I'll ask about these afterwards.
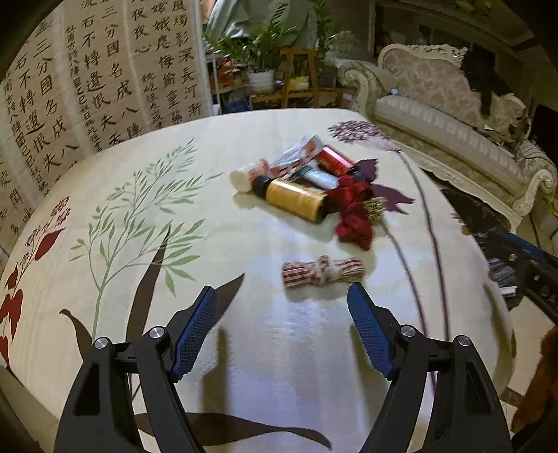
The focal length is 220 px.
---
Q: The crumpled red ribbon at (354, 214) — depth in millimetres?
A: 156 mm
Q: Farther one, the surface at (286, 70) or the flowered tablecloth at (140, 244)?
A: the surface at (286, 70)
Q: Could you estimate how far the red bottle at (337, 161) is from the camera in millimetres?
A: 211 mm
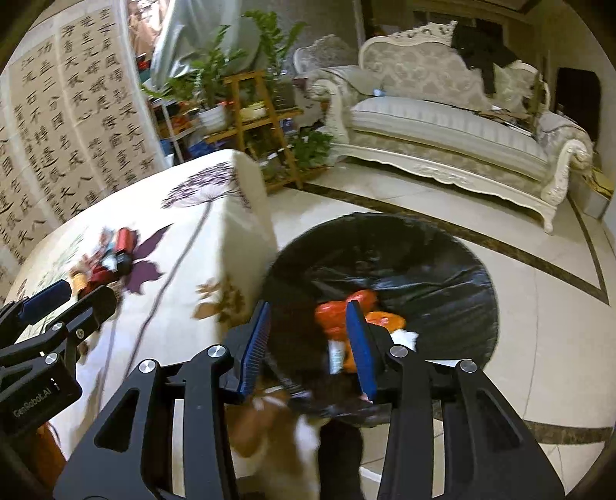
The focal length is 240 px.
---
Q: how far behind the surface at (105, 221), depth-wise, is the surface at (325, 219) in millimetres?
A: 920 mm
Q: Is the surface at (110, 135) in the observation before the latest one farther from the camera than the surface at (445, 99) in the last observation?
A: nope
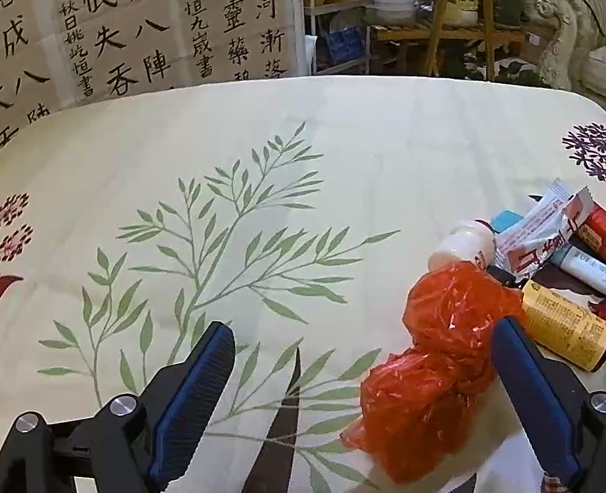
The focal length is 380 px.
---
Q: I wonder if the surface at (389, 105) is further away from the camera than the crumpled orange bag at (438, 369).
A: yep
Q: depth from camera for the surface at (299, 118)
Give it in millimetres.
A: 320 mm
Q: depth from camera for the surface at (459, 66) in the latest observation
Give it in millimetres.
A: 1160 mm
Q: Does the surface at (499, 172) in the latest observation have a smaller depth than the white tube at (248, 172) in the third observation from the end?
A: nope
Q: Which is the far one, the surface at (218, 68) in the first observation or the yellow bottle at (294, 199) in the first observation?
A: the surface at (218, 68) in the first observation
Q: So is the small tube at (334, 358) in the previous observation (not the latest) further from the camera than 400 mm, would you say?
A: nope
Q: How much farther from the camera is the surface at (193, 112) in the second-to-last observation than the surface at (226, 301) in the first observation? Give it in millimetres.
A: 1037 mm
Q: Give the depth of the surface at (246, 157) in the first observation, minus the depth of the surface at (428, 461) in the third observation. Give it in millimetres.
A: 142 mm
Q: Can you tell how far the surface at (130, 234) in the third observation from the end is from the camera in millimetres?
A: 174 mm
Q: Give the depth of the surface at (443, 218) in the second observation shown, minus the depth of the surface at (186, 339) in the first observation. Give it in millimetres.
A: 1047 mm
